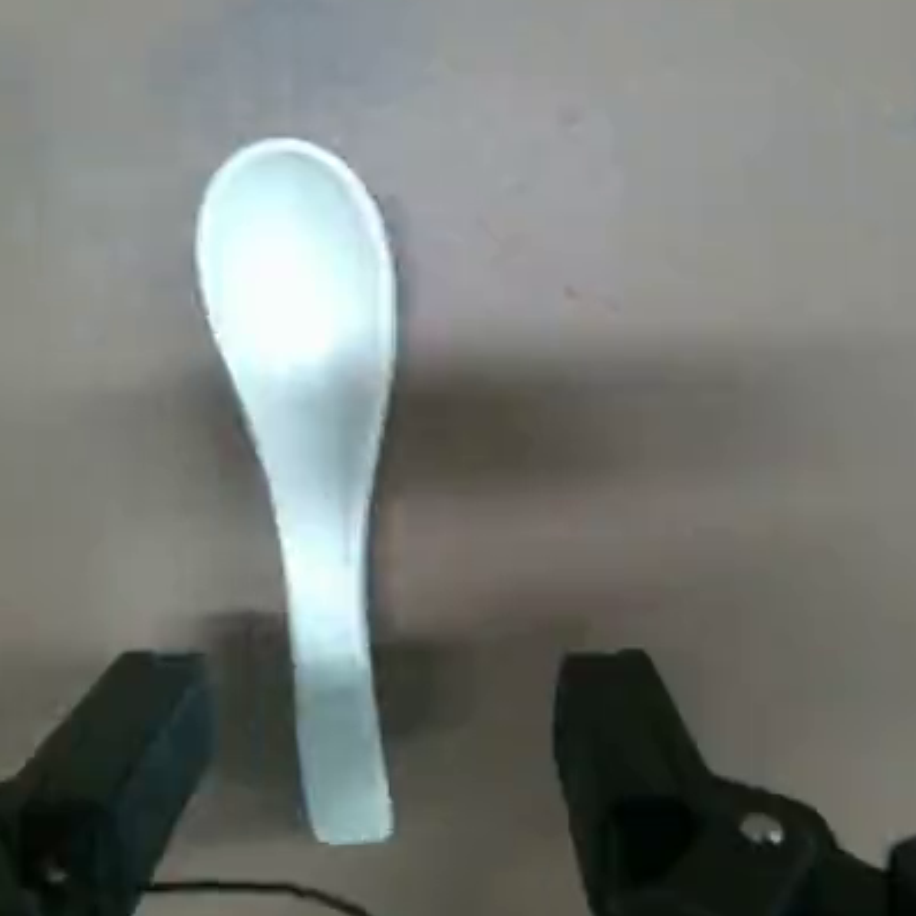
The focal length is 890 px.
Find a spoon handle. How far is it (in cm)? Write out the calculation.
Position in the image: (339, 735)
Edges: (296, 690), (372, 682)
Span in pixels = √((372 − 296)² + (690 − 682)²) = 76 px
Real span ≈ 1.6 cm
Depth = focal length × real span ÷ span in pixels = 890 × 1.6 ÷ 76 = 18.7 cm
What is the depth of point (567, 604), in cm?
18.8
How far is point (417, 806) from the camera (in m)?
0.19
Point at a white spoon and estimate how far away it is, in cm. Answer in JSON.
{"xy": [293, 263], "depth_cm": 17.3}
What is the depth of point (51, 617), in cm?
18.8
